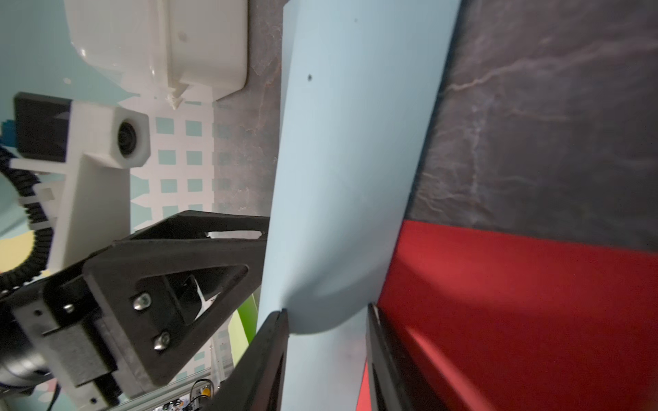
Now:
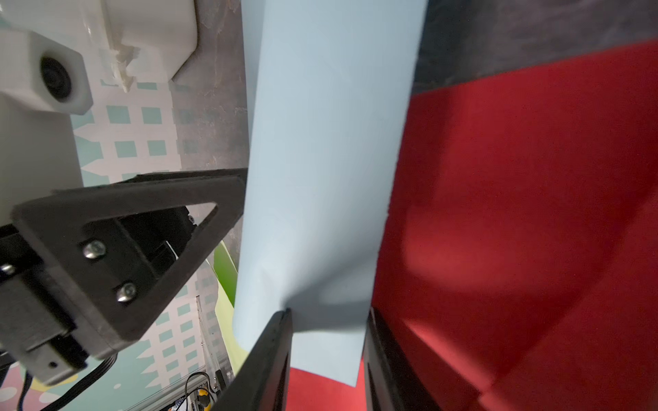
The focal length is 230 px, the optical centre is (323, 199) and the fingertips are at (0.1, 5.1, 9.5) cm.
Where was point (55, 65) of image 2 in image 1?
[127, 127]
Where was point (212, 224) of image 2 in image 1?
[241, 284]
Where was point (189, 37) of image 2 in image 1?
[237, 77]
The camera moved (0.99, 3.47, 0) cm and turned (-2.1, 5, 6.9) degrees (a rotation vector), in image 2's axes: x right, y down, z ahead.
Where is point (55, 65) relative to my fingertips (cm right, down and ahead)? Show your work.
In image 1: (127, 127)
Lens distortion: small
With the camera's turn undone = (127, 127) rotated by (2.1, -5, -6.9) degrees = (78, 139)
Parallax in y = 139 - 65 = 74 px
Pixels from centre = 139 - 199 = -60 px
Depth = (focal length * move down - pixels from centre * move ahead) / parallax = (230 * 3.47 - (-60) * 0) / 74 = (798.1 - 0) / 74 = 798.1 / 74 = 10.8 cm
Right of the camera: about -12.7 cm
Down from the camera: about -5.9 cm
From the fingertips = (right, down, depth) - fingertips = (-12.7, -5.9, 10.8) - (0.1, 5.1, 9.5) = (-12.8, -11.0, 1.3) cm
If I closed now, would that point be between the fingertips? no
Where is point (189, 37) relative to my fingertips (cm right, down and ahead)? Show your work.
In image 1: (237, 77)
Lens distortion: small
With the camera's turn undone = (237, 77) rotated by (2.1, -5, -6.9) degrees = (196, 74)
Parallax in y = 74 - 37 = 37 px
Pixels from centre = 74 - 199 = -125 px
Depth = (focal length * move down - pixels from centre * move ahead) / parallax = (230 * 3.47 - (-125) * 0) / 37 = (798.1 - 0) / 37 = 798.1 / 37 = 21.6 cm
Right of the camera: about -12.7 cm
Down from the camera: about -14.1 cm
From the fingertips = (right, down, depth) - fingertips = (-12.7, -14.1, 21.6) - (0.1, 5.1, 9.5) = (-12.8, -19.2, 12.1) cm
If I closed now, would that point be between the fingertips? no
